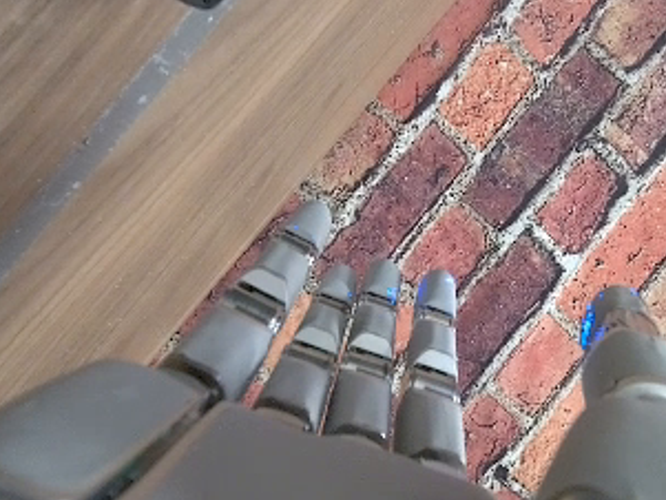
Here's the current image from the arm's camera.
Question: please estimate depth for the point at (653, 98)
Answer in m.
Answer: 0.469 metres

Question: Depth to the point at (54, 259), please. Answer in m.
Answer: 0.264 metres

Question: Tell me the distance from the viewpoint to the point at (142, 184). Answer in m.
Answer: 0.282 metres

